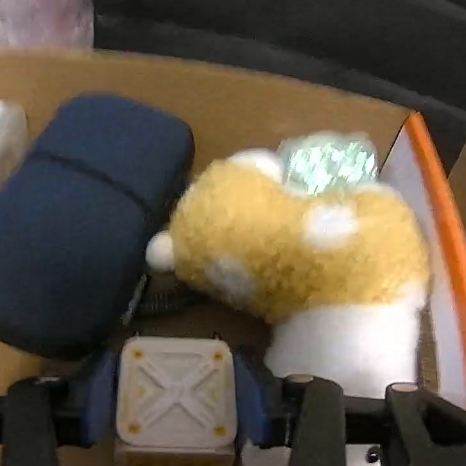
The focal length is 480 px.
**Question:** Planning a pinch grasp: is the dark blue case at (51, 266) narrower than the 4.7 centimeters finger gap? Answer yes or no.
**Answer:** no

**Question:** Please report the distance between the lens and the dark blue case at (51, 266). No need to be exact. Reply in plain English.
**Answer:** The dark blue case at (51, 266) sits 17 centimeters from the camera.

